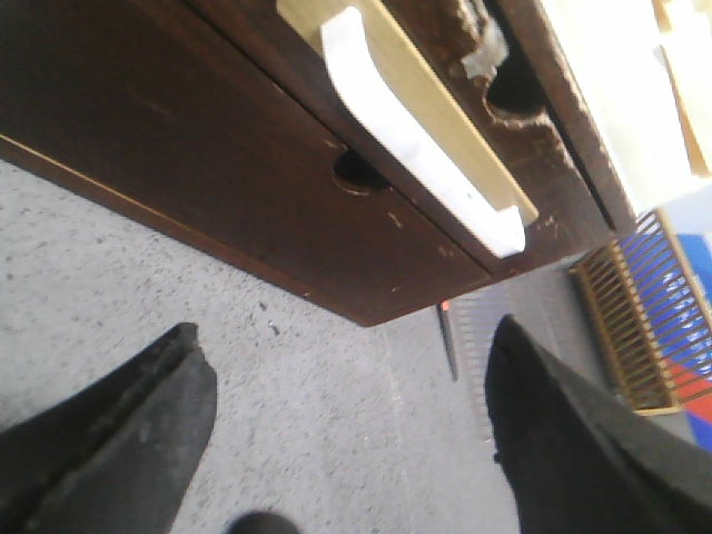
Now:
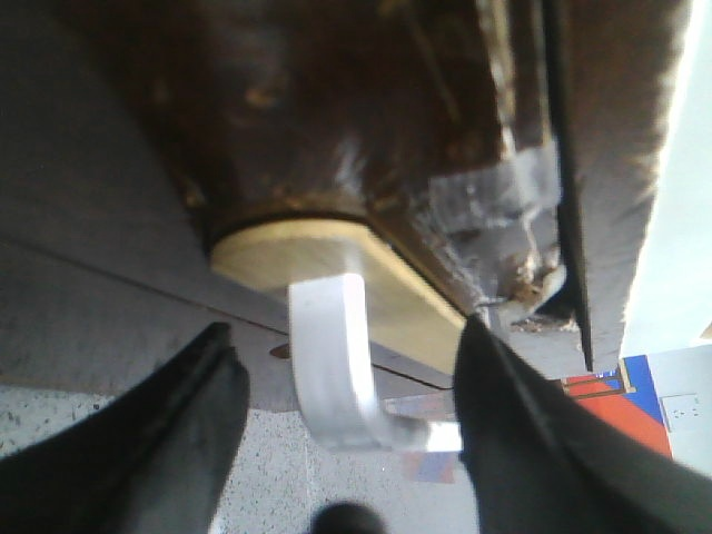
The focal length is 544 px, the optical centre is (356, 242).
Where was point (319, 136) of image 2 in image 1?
out of view
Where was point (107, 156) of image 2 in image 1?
out of view
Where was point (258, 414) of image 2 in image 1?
[346, 319]
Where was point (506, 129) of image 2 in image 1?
out of view
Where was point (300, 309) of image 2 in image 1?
[332, 33]
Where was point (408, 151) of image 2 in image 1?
out of view
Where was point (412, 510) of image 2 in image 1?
hidden
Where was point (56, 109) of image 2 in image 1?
out of view
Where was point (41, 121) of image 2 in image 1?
out of view
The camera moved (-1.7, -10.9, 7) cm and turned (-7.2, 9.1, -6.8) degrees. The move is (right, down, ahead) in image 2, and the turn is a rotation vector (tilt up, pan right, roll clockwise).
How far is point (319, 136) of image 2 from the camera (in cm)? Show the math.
Same point in image 1: out of view, so can't triangulate
Estimated depth ≈ 7.2 cm
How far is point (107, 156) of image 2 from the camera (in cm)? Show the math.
Same point in image 1: out of view, so can't triangulate
Estimated depth ≈ 7.2 cm
